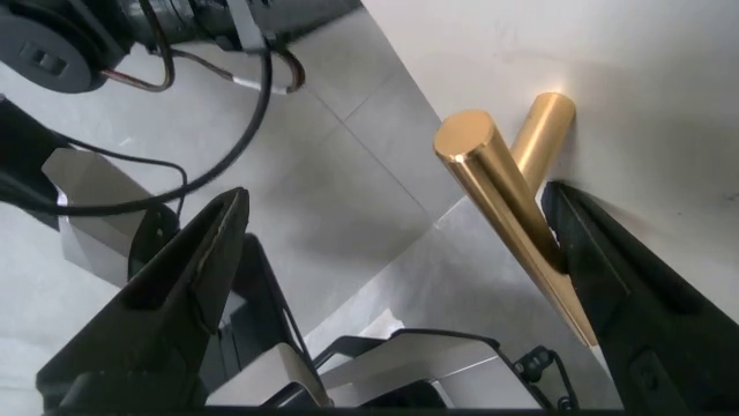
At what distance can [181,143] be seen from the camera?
599 millimetres

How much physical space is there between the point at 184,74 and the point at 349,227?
1.475 feet

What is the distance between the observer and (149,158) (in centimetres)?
60.0

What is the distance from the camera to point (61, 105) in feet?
1.670

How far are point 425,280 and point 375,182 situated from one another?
0.257 meters

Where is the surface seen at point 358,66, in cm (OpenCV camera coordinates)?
(-1.5, -22.1, 59.7)

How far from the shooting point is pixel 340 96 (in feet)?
2.040

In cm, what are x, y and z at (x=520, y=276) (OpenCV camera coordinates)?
(29.3, 13.5, 72.8)

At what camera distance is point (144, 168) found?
0.605 metres

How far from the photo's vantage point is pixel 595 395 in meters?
0.576

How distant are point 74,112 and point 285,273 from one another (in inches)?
19.92

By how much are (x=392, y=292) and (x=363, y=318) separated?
0.331 ft

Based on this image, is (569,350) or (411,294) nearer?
(569,350)

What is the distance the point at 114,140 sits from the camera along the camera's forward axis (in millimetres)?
565

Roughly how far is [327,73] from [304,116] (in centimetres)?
8.2

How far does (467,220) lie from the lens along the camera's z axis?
2.781ft

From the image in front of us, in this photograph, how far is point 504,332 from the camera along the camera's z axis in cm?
70.1

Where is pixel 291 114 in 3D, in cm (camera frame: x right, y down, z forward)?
(-12.5, -15.0, 61.9)

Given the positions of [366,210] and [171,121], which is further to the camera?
[366,210]

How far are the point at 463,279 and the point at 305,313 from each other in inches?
17.90

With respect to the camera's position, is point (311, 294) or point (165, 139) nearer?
point (165, 139)
